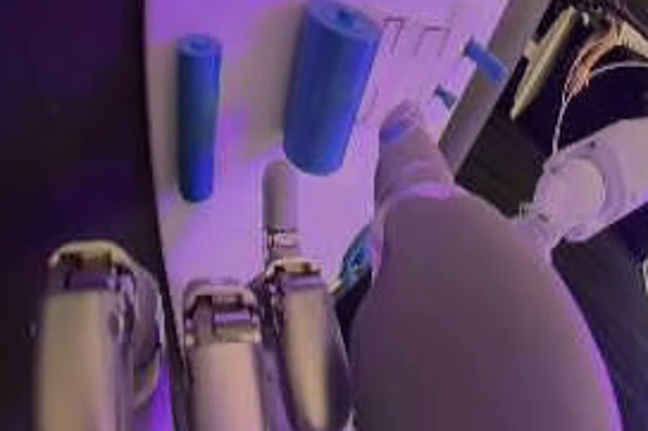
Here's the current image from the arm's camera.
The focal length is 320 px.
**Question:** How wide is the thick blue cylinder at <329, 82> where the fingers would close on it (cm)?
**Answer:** Approximately 3.3 centimetres.

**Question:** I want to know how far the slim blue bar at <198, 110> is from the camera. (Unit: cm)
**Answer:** Approximately 9.0 centimetres.

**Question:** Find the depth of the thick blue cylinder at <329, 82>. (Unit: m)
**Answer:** Approximately 0.122 metres.

